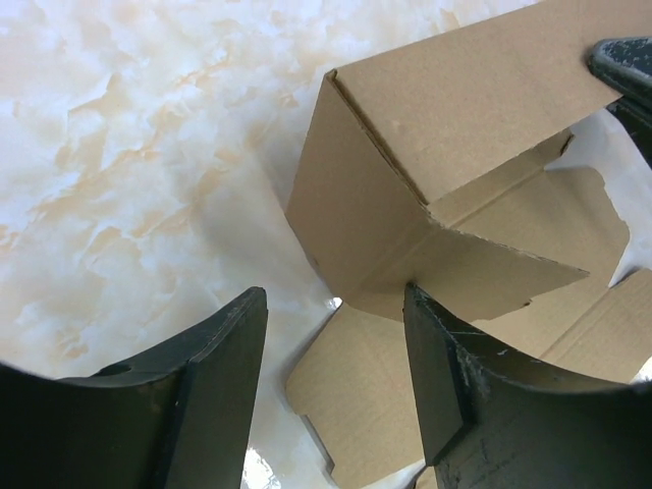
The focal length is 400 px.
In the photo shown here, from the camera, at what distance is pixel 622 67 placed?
0.459 feet

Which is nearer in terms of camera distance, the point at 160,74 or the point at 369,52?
the point at 160,74

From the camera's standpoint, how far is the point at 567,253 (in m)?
0.257

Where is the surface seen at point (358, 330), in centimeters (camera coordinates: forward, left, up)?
(19.6, -1.3, -4.2)

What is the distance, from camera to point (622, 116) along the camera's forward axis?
0.156 metres

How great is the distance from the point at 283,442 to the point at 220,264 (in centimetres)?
8.3

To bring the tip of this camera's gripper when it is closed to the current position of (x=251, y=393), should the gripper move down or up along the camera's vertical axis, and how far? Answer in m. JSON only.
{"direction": "down", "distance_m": 0.027}

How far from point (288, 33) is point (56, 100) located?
118mm

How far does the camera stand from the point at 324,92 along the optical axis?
0.387 ft

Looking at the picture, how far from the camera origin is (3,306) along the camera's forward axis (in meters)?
0.147

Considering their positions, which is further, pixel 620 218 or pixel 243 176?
pixel 620 218

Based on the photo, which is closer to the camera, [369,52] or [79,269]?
[79,269]

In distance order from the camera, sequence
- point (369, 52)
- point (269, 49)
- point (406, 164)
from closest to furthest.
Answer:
point (406, 164) < point (269, 49) < point (369, 52)

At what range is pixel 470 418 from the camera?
7.5 cm

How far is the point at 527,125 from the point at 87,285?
0.173m

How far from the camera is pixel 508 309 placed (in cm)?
20.7

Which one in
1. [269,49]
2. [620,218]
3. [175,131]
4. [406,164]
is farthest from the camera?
[620,218]

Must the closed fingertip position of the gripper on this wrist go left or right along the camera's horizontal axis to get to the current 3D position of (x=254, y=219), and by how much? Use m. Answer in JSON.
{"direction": "left", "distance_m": 0.037}

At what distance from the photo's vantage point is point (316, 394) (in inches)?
7.18

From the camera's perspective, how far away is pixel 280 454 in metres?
0.172

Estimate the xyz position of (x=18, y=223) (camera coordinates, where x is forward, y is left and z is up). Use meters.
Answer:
(0.154, 0.122, 0.008)

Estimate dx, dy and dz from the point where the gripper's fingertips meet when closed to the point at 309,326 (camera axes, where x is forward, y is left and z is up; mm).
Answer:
(38, 11, -19)

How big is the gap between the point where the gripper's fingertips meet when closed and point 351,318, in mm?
50

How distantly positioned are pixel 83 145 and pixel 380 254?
135mm

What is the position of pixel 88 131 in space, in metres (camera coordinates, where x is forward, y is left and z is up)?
(0.169, 0.105, 0.049)

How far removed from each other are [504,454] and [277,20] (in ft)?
0.733

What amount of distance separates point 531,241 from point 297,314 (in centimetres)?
15.7
